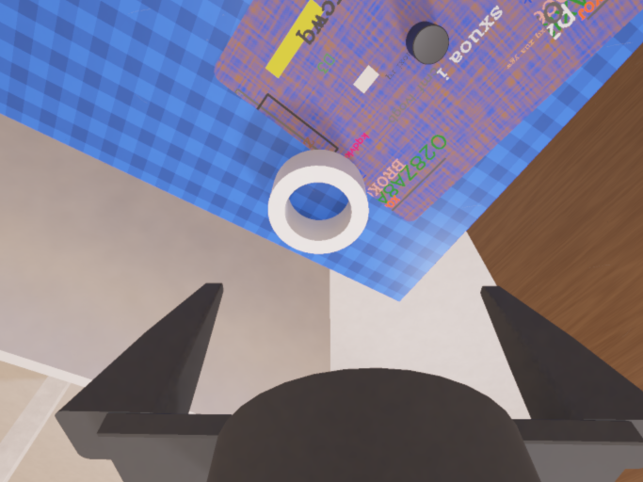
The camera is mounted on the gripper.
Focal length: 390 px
How far away does point (115, 35) sit from the point where this was shot? [meters]
0.383
How far away does point (377, 249) sit from the point where this was shot? [meters]
0.522
How far away does the cylinder seen at (427, 42) sit from the point where this was shot? [meters]
0.347
